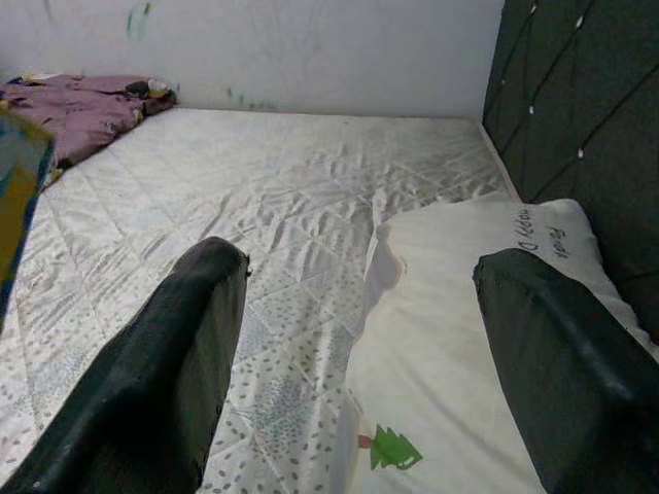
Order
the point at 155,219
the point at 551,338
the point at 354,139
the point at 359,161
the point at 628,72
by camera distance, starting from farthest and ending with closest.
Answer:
the point at 354,139 > the point at 359,161 > the point at 155,219 > the point at 628,72 > the point at 551,338

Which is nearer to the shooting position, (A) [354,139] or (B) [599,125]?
(B) [599,125]

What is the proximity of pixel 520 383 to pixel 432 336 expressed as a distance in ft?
1.092

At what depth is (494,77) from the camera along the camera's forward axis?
1.210m

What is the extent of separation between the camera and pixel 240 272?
94mm

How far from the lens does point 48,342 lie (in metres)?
0.604

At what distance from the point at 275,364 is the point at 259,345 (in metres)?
0.042

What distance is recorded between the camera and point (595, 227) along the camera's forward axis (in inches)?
23.97

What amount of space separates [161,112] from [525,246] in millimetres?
1331

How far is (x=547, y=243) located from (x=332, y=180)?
585 mm

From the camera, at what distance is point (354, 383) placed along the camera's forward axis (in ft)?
1.394

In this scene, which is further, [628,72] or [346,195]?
[346,195]

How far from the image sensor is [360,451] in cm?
35.2

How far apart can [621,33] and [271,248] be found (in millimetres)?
627

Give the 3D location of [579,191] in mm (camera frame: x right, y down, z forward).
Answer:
(396, -82, 663)

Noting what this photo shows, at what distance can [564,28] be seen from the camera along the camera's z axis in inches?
29.88

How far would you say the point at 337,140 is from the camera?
3.999 ft

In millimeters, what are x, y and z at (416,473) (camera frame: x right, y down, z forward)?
(66, 174, 317)

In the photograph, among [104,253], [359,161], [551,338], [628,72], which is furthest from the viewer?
[359,161]

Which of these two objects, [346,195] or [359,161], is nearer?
[346,195]

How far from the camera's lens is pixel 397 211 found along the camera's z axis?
2.956 feet

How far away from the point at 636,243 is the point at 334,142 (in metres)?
0.837

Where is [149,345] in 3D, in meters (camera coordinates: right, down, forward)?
(-0.026, 0.015, 0.061)
